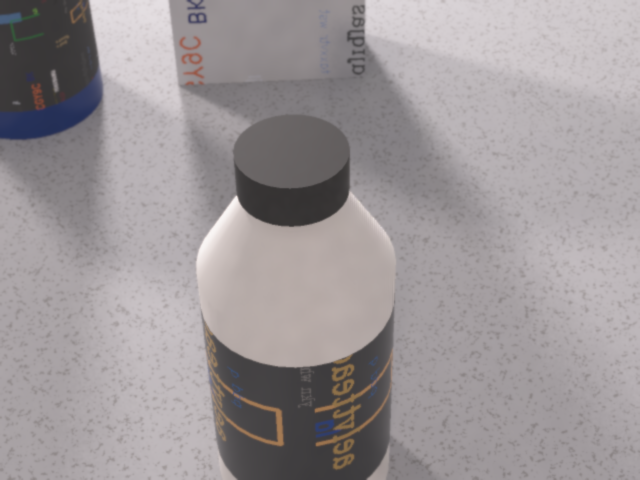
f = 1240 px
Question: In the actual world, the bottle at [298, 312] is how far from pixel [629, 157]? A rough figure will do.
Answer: 24 cm

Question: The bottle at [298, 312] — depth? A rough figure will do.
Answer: 32 cm

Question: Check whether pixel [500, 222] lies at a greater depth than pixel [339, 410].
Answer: yes

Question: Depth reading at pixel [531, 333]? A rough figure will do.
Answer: 45 cm

